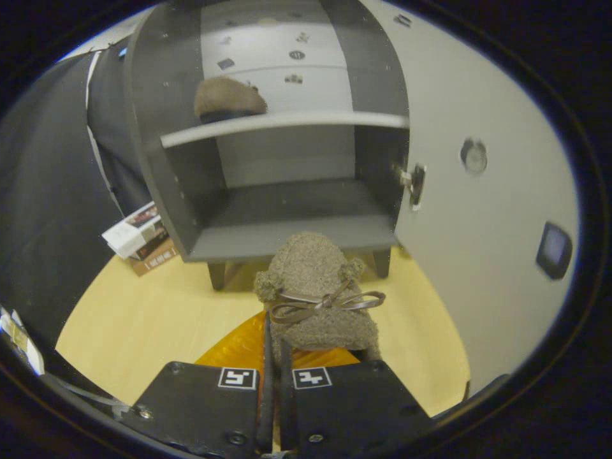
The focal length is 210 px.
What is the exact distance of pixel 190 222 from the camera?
323mm

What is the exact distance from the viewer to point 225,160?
50.6cm

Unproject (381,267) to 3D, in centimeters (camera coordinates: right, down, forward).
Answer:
(16.0, 8.9, 40.4)

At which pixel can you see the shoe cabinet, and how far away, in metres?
[164, 159], 0.237 metres

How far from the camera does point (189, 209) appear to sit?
325mm

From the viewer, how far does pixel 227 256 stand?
307mm

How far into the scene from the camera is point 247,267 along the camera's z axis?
1.592ft

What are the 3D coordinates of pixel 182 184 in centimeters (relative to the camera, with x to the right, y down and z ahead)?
(-20.8, -9.1, 29.6)

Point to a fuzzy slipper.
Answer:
[318, 293]

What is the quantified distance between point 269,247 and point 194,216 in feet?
0.531

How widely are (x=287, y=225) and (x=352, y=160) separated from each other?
1.049 feet

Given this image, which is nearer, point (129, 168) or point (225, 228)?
point (225, 228)

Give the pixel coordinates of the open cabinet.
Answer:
[266, 236]

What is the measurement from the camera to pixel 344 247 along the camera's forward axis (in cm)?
32.2

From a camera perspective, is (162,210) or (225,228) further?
(225,228)

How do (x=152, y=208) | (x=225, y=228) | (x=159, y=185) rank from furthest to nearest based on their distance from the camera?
(x=152, y=208)
(x=225, y=228)
(x=159, y=185)

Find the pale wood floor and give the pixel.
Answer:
(145, 319)

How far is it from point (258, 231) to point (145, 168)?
229 mm

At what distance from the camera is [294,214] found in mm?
408

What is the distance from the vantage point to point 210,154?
1.394 ft

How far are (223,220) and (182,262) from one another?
23.6 cm
